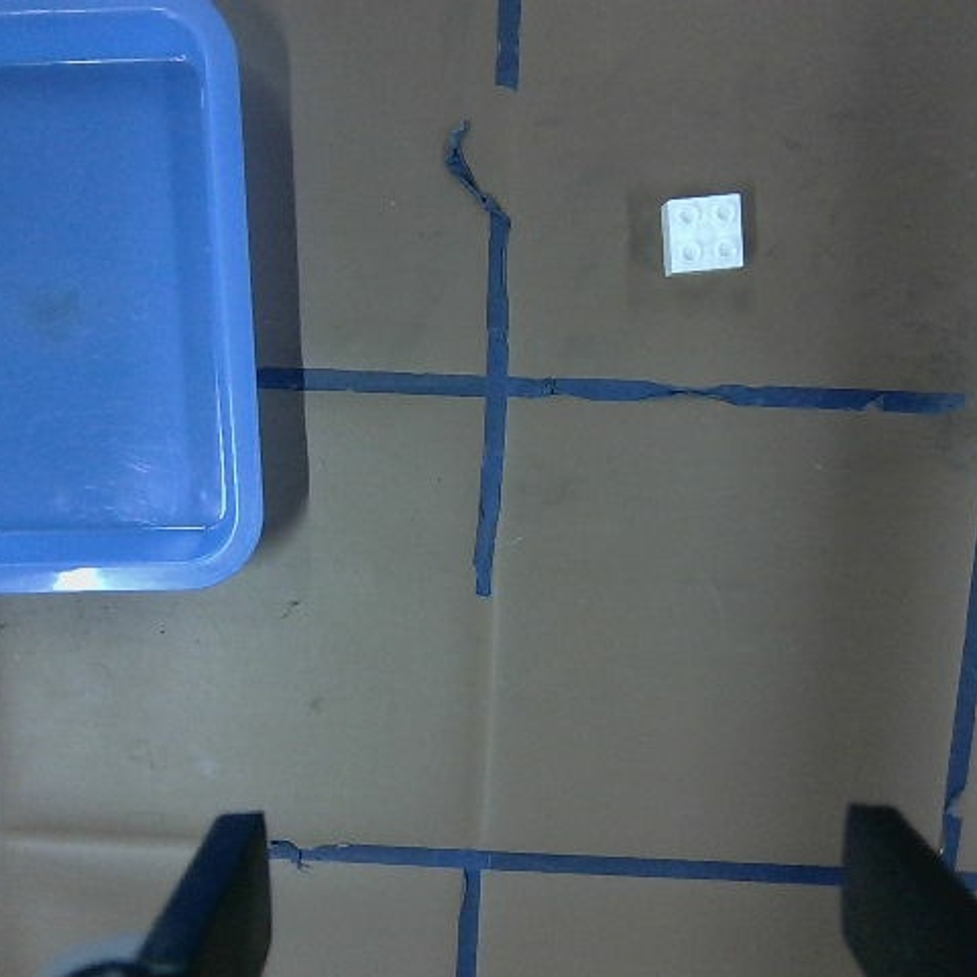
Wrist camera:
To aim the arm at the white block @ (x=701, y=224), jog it 3.3 inches to the right and 5.9 inches up.
